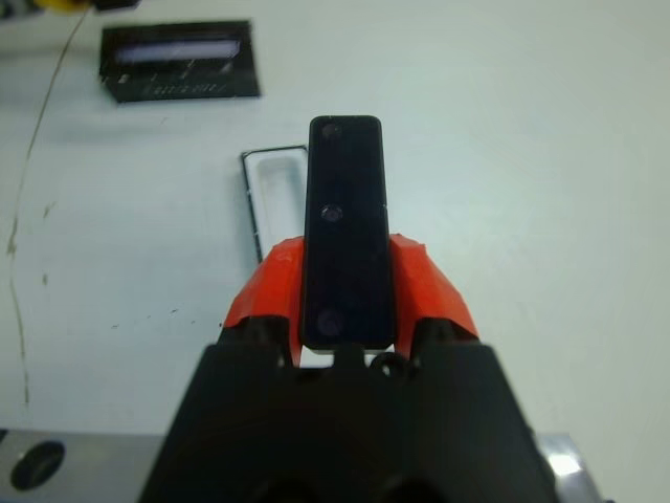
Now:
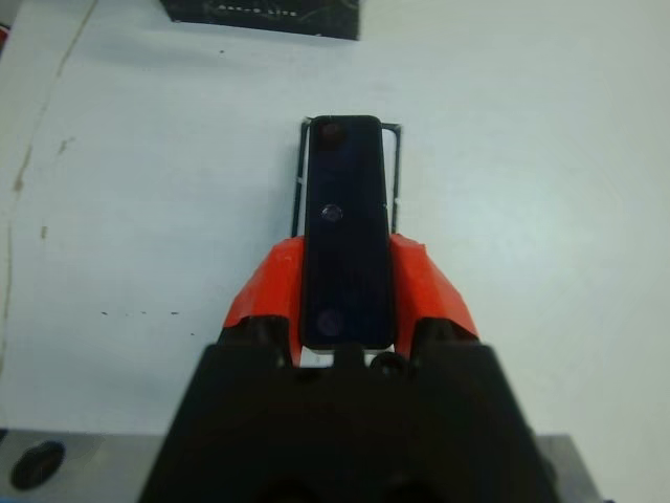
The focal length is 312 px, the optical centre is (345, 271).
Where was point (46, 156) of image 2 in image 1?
[33, 221]
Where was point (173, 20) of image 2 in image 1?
[119, 104]
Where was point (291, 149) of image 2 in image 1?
[232, 177]
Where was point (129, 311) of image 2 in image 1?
[133, 320]
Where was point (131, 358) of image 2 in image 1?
[143, 355]
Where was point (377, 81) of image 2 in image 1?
[281, 122]
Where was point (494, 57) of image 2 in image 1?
[354, 93]
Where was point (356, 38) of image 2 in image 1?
[261, 94]
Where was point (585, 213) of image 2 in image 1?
[437, 178]
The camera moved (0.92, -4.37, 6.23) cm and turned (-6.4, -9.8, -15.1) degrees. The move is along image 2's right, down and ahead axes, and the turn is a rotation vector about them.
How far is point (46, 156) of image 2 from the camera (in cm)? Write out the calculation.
Match in image 1: (33, 221)
Lens distortion: too large to triangulate
Estimated depth ≈ 16.5 cm
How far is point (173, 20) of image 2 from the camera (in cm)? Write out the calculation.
Match in image 1: (119, 104)
Lens distortion: small
Without the rotation = (119, 104) rotated by (6.4, 9.8, 15.1) degrees = (231, 28)
Shift in x = 231 − 173 = 58 px
Pixels from centre = 231 − 345 = -114 px
Depth = (focal length × move right − pixels from centre × move ahead) ÷ shift = (312 × 0.92 − (-114) × 6.23) ÷ 58 = (287.04 − (-710.22)) ÷ 58 = 997.26 ÷ 58 = 17.2 cm
